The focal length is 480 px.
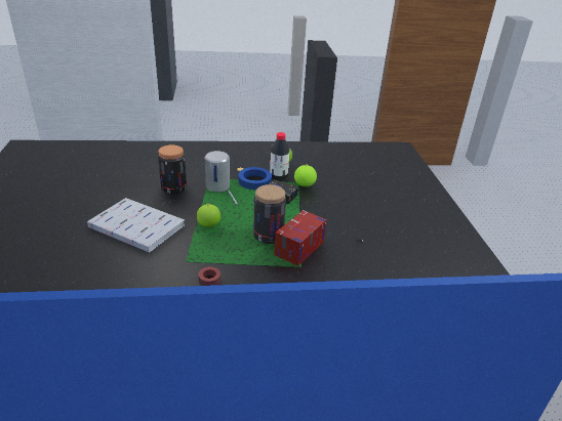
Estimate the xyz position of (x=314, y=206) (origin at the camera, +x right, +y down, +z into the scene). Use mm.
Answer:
(101, -12, 1463)

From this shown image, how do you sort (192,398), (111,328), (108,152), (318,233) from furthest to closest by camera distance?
(108,152) → (318,233) → (192,398) → (111,328)

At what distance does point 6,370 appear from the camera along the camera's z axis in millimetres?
858

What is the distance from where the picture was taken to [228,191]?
1.502 m

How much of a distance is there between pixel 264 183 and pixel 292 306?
727 millimetres

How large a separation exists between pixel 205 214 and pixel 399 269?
531 millimetres

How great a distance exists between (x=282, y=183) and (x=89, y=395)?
817mm

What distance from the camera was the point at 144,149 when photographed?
1.726m

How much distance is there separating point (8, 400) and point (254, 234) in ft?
2.135

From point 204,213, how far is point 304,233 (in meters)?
0.283

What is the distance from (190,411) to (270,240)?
47.1 centimetres

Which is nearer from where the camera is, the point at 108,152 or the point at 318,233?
the point at 318,233

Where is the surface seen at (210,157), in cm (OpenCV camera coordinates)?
(-21.0, -16.0, 145.8)

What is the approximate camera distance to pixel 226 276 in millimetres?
1177

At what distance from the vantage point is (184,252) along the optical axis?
1246 millimetres

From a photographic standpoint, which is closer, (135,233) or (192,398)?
(192,398)

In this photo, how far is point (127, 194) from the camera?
146.9cm

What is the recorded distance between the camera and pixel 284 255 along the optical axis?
1.230 metres

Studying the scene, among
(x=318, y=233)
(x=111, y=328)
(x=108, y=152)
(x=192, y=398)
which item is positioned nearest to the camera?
(x=111, y=328)

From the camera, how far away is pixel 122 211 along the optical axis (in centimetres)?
135.6

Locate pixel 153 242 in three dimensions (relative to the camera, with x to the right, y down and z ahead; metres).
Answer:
(-0.327, 0.082, 1.246)

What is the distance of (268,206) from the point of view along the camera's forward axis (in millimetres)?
1221
